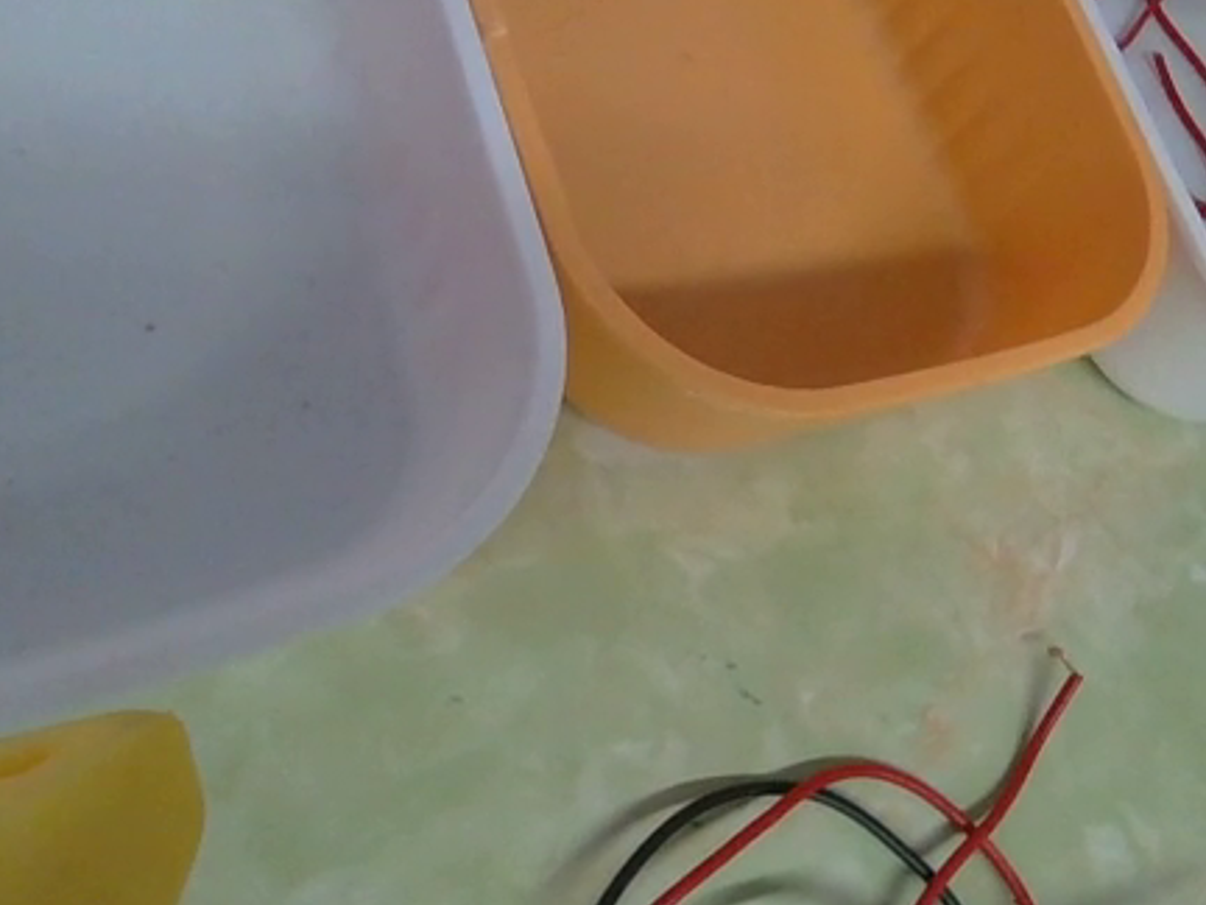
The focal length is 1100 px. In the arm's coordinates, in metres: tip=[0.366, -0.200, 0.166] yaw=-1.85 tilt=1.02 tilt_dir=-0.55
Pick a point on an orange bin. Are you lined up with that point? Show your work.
Orange bin: pixel (1104, 168)
Where the gripper would land if lowered vertically: (442, 810)
Offset right in the picture ~ 0.138 m
Offset up in the picture ~ 0.156 m
Picture right, in the arm's axes = (cos(yaw), sin(yaw)) = (cos(-1.85), sin(-1.85)) = (-0.276, -0.961)
Picture up, in the arm's axes = (-sin(yaw), cos(yaw)) = (0.961, -0.276)
Move = offset right * picture right + offset up * picture up = 0.138 * (-0.276, -0.961) + 0.156 * (0.961, -0.276) = (0.112, -0.176) m
Target = tip + move = (0.366, -0.200) + (0.112, -0.176) = (0.478, -0.376) m
Length of the move = sqrt(0.112**2 + (-0.176)**2) = 0.209 m
Lined up (within 0.02 m)? 0.209 >= 0.02, so no
